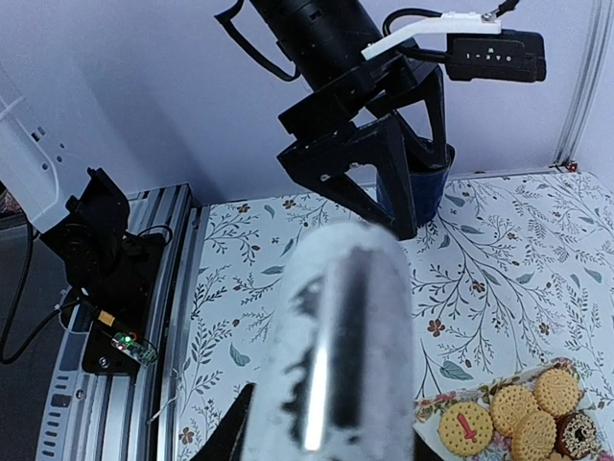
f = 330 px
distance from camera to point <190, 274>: 37 centimeters
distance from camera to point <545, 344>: 26 centimeters
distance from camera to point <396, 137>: 15 centimeters
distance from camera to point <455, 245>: 37 centimeters
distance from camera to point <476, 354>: 27 centimeters
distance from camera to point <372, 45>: 16 centimeters
